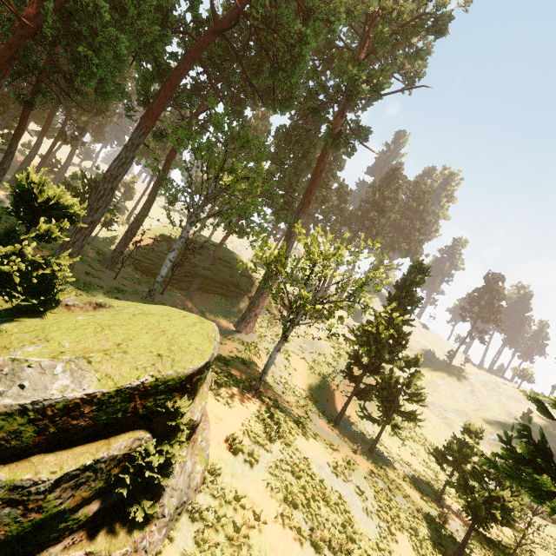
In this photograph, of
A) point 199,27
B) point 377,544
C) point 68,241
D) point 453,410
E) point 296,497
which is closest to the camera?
point 296,497

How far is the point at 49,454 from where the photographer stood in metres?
4.96

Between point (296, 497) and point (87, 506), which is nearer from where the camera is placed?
point (87, 506)

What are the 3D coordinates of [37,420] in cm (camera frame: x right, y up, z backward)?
(-396, -236, -458)

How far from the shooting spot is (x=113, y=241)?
38406mm

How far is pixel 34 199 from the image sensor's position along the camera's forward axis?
6.11 metres

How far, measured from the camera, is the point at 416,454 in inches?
1081

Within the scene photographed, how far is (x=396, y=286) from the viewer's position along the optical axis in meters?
25.4

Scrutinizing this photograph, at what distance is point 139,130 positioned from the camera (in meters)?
18.3

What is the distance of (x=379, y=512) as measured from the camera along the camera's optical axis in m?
13.0

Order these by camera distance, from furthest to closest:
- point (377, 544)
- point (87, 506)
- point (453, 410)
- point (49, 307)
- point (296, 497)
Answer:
point (453, 410) → point (377, 544) → point (296, 497) → point (49, 307) → point (87, 506)

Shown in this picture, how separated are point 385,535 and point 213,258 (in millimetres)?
30685

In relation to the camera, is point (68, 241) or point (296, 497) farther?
point (68, 241)

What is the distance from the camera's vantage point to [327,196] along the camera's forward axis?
4644 centimetres

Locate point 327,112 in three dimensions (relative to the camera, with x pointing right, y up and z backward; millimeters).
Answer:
(4293, 14222, -23891)

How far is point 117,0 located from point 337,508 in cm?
2827

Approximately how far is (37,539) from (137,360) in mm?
3429

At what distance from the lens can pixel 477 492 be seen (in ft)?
64.0

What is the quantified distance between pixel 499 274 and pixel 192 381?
7582cm

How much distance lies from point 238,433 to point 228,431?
0.43 meters

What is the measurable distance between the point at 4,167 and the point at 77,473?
26.2m

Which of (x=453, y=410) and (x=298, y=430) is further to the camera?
(x=453, y=410)

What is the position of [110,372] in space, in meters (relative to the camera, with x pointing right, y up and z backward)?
(-3.22, -1.81, -5.35)
